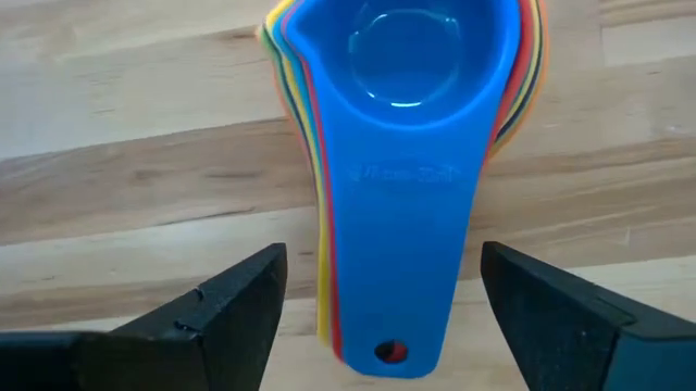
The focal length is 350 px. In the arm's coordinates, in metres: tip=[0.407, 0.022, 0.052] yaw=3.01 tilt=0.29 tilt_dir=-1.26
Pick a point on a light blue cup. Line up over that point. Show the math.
Light blue cup: pixel (409, 59)
Going straight down, the gripper lands at: (388, 256)
Gap right in the picture: about 0.005 m
Gap up in the picture: about 0.059 m
Picture right, in the arm's axes = (cos(yaw), sin(yaw)) = (cos(3.01), sin(3.01)) = (-0.991, 0.131)
Picture up, in the arm's axes = (-sin(yaw), cos(yaw)) = (-0.131, -0.991)
Move = gap right * picture right + gap up * picture up = 0.005 * (-0.991, 0.131) + 0.059 * (-0.131, -0.991) = (-0.013, -0.058) m
Target = tip + move = (0.407, 0.022) + (-0.013, -0.058) = (0.394, -0.036) m
Distance to move = sqrt((-0.013)^2 + (-0.058)^2) = 0.059 m
Lined up already (within 0.02 m)? 0.059 >= 0.02, so no
